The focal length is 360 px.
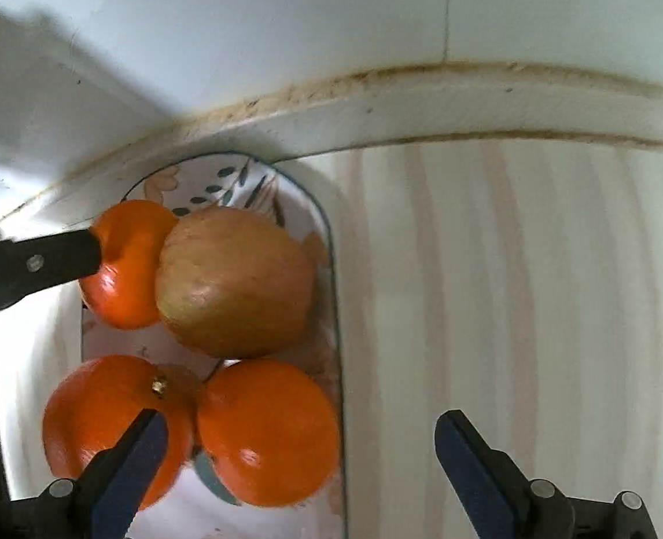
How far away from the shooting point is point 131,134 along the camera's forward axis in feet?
0.55

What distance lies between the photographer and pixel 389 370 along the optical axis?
0.533ft

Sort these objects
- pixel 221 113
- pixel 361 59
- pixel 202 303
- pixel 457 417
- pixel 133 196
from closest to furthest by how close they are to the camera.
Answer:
pixel 457 417, pixel 202 303, pixel 361 59, pixel 221 113, pixel 133 196

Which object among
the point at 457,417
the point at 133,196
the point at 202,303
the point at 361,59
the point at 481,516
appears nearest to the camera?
the point at 481,516

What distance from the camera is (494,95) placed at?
0.15 metres

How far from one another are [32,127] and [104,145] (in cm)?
4.8

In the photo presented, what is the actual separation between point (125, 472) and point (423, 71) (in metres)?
0.19

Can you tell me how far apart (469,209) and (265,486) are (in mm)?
155

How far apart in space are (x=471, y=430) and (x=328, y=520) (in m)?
0.09

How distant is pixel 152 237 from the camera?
0.14m

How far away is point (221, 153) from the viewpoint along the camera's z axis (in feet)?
0.58

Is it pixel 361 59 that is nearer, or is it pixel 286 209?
pixel 361 59

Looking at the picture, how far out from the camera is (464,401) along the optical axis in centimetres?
15.2

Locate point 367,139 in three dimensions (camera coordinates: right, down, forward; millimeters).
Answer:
(20, -70, 183)

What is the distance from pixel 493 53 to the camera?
0.13m

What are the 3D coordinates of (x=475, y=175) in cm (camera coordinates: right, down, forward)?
(7.6, -5.1, 17.4)

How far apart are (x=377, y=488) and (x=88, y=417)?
0.14 meters

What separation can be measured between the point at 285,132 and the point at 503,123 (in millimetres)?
117

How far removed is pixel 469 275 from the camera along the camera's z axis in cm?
16.5

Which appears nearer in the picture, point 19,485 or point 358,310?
point 358,310

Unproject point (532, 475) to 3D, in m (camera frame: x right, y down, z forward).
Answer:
(0.104, 0.097, 0.135)

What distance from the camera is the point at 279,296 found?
126 mm

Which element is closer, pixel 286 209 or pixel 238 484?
pixel 238 484
